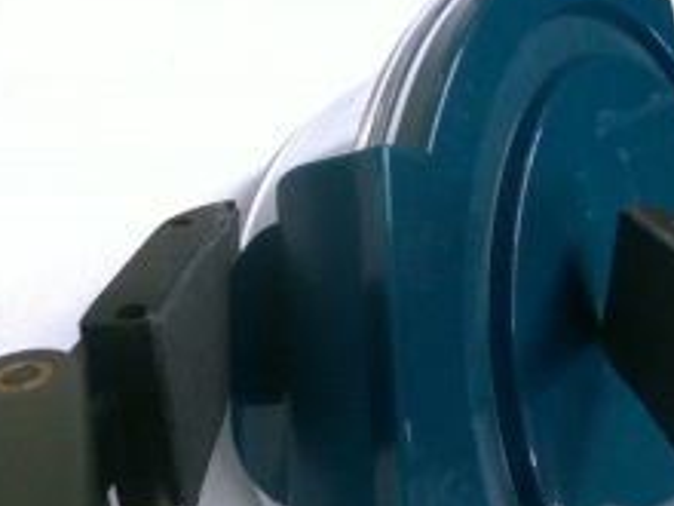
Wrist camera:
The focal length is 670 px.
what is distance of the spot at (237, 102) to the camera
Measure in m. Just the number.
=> 0.157
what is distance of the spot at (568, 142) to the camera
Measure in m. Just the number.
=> 0.110
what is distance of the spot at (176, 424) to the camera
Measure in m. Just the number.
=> 0.077
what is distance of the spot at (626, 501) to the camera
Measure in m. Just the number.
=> 0.111
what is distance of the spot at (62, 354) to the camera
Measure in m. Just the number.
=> 0.075
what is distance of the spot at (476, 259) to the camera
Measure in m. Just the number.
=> 0.090
